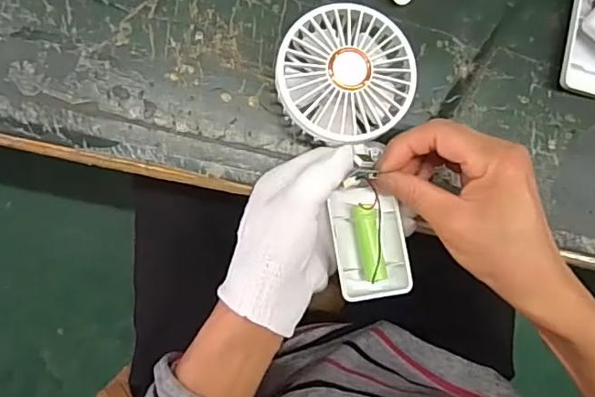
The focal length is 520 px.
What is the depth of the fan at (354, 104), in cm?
33.0
